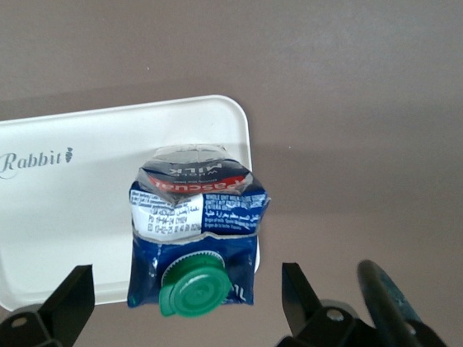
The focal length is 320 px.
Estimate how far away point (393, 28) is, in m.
0.33
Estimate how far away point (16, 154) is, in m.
0.33
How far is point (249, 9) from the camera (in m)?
0.32
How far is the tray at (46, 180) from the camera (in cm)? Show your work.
Real span: about 21.8 cm
Edges: (97, 110), (120, 300)
Span in pixels = sqrt((120 - 97)^2 + (300 - 110)^2) = 191 px
Distance from the camera = focal length * real span / span in pixels = 320 * 21.8 / 191 = 36.5 cm
